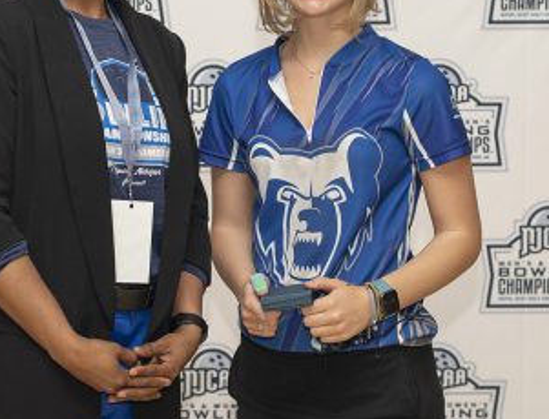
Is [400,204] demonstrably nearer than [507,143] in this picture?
Yes

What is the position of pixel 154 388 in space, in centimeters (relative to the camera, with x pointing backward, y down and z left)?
(-185, 29, 20)

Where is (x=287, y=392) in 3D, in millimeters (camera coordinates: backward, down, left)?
(-1858, 298, -19)

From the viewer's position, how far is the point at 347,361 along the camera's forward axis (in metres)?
1.83

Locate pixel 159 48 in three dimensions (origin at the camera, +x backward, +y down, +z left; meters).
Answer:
(-1.99, -0.29, 0.21)

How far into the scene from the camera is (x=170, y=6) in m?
2.98

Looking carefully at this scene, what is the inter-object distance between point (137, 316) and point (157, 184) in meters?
0.22

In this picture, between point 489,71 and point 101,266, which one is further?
point 489,71

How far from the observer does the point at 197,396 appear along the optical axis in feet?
10.2

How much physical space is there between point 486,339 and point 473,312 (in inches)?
3.3

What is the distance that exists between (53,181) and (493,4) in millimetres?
1677

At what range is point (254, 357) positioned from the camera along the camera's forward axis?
6.24ft

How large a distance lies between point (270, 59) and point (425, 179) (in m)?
0.34

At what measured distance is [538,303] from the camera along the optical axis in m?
3.15

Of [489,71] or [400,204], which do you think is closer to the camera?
[400,204]

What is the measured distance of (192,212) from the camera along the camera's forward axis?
2023 millimetres

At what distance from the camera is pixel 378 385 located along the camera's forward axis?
6.01ft

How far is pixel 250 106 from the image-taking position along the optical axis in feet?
6.26

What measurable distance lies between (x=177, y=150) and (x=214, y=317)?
47.7 inches

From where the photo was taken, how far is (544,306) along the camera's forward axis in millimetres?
3150

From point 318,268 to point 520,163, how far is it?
1.44m
